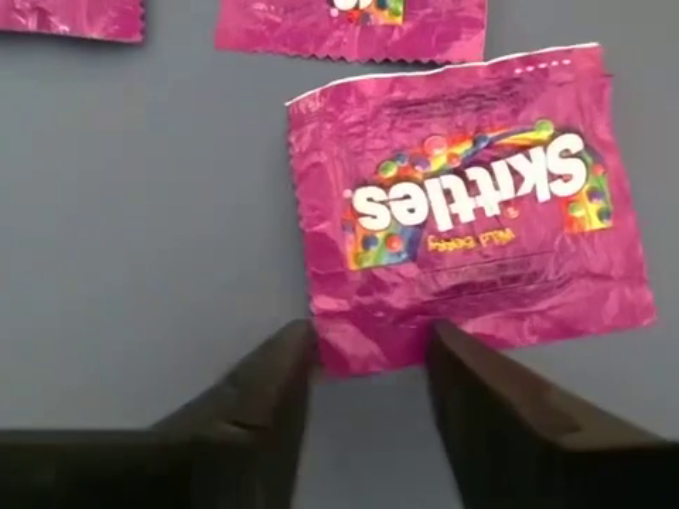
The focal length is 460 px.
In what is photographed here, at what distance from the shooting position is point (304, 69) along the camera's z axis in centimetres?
11.8

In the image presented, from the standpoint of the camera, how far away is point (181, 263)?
11.0 centimetres

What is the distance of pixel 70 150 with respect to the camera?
113mm

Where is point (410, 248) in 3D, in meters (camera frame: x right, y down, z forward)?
(0.016, -0.001, 0.107)

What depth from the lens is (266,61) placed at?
0.118m

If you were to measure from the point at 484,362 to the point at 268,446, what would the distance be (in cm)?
4.2

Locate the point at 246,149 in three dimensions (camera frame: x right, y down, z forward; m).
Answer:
(-0.023, -0.026, 0.115)

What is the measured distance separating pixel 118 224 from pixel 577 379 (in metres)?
0.115

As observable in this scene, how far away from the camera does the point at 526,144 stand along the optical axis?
0.366ft

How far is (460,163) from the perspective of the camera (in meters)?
0.111

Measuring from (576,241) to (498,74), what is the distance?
4.5 centimetres

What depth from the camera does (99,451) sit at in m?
0.034

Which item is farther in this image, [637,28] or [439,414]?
[637,28]

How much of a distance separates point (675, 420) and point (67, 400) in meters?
0.140

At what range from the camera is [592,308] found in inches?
4.27

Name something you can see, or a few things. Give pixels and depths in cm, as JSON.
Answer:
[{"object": "magenta packet", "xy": [372, 340], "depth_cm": 10.6}]

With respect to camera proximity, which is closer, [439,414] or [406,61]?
[439,414]
